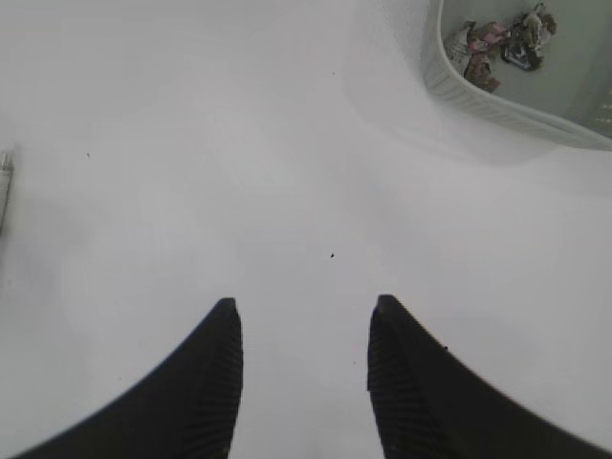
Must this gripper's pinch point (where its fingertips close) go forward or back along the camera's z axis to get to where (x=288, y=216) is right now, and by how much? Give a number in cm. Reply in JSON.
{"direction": "forward", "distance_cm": 21.1}

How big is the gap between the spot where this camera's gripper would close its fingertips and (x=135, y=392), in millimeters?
52

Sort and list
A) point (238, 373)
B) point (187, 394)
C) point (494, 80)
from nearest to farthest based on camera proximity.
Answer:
point (187, 394) < point (238, 373) < point (494, 80)

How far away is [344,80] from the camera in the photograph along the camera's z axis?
0.326 meters

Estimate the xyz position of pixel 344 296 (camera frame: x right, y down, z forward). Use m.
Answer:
(0.026, 0.061, 0.335)

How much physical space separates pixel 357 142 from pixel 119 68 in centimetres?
17.4

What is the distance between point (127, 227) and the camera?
0.334 meters

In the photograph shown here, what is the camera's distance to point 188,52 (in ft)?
1.074

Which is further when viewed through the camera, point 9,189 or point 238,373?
point 9,189

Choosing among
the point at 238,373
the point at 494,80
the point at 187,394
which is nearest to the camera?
the point at 187,394

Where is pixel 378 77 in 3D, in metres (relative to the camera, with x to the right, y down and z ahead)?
(0.048, -0.093, 0.326)

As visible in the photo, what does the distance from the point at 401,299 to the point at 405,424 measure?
25.3 centimetres

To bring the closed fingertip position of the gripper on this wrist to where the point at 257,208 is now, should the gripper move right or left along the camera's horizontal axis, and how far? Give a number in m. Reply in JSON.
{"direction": "left", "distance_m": 0.035}

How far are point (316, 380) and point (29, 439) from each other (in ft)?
0.703

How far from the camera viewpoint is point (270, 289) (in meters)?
0.335

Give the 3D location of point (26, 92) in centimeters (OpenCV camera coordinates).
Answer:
(-19.7, -8.4, 33.1)

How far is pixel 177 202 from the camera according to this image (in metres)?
0.333

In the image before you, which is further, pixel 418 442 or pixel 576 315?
pixel 576 315

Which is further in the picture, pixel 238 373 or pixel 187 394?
pixel 238 373

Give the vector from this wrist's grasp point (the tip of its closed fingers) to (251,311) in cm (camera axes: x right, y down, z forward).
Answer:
(-3.9, 4.6, 21.5)

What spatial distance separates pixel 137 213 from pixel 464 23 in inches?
10.24

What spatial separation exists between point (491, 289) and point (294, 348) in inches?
5.76

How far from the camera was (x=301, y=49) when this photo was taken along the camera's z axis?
326mm

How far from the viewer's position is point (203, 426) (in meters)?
0.079

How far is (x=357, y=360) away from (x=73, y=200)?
232mm

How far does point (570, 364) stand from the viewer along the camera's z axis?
33.4cm

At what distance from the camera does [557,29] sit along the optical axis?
31.9 centimetres
